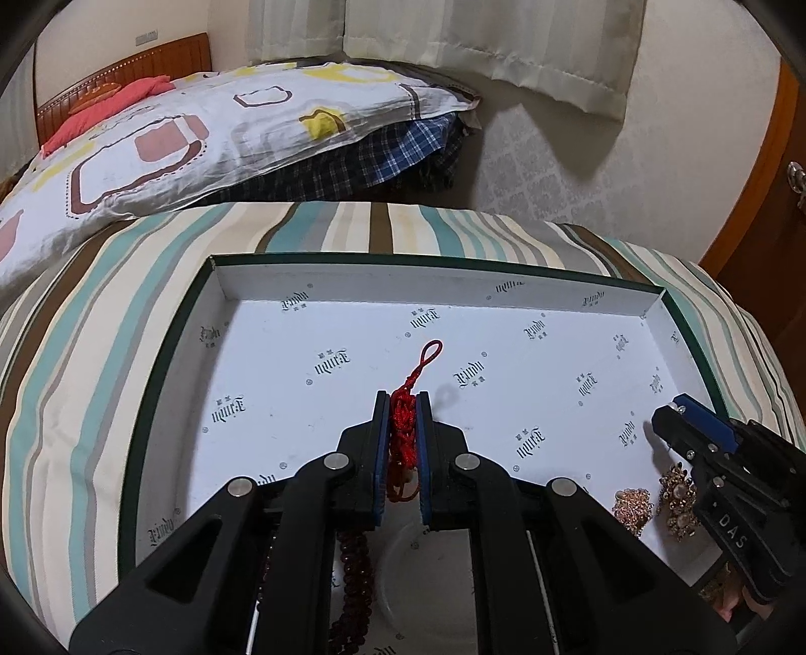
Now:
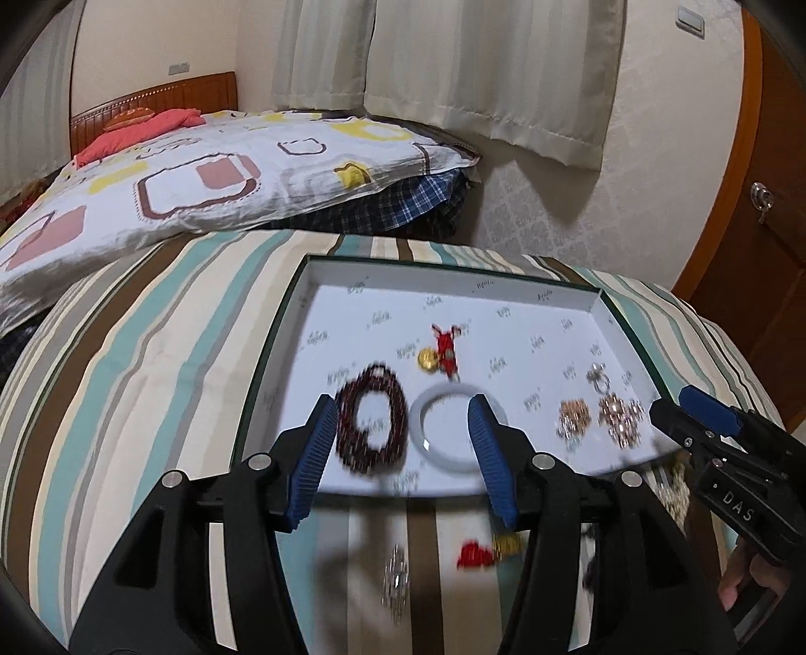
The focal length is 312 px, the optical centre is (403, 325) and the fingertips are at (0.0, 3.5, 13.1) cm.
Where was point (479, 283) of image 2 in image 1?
[499, 285]
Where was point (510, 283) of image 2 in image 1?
[546, 285]
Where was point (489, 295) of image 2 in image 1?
[514, 302]
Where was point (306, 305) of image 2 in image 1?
[216, 342]
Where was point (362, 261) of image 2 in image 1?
[301, 260]
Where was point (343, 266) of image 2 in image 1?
[272, 270]
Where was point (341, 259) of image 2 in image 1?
[268, 259]
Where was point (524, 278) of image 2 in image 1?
[565, 276]
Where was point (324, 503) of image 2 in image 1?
out of view
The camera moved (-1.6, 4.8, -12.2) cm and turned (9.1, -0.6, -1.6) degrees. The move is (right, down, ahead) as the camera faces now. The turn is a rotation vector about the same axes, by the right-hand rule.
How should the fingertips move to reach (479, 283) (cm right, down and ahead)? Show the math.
In image 1: (499, 285)
Lens distortion: small
Corrected for the turn = (499, 285) rotated by (-9.1, 0.6, 1.6) degrees = (502, 337)
Disparity in y = 337 - 283 = 54 px
Pixels from centre = 337 - 325 = 12 px
Depth = (focal length * move down - pixels from centre * move ahead) / disparity = (312 * 4.8 - 12 * (-12.2)) / 54 = (1497.6 - (-146.4)) / 54 = 1644 / 54 = 30.4 cm
Right of the camera ≈ 7.6 cm
Down from the camera ≈ -4.2 cm
From the fingertips = (right, down, depth) - fingertips = (7.6, -4.2, 30.4) - (0.0, 3.5, 13.1) = (7.6, -7.7, 17.3) cm
Between the fingers? no
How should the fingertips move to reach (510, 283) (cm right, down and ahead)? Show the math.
In image 1: (546, 285)
Lens distortion: small
Corrected for the turn = (546, 285) rotated by (-9.1, 0.6, 1.6) degrees = (549, 339)
Disparity in y = 339 - 283 = 56 px
Pixels from centre = 339 - 325 = 14 px
Depth = (focal length * move down - pixels from centre * move ahead) / disparity = (312 * 4.8 - 14 * (-12.2)) / 56 = (1497.6 - (-170.8)) / 56 = 1668.4 / 56 = 29.8 cm
Right of the camera ≈ 10.7 cm
Down from the camera ≈ -4.1 cm
From the fingertips = (right, down, depth) - fingertips = (10.7, -4.1, 29.8) - (0.0, 3.5, 13.1) = (10.7, -7.6, 16.7) cm
Between the fingers? no
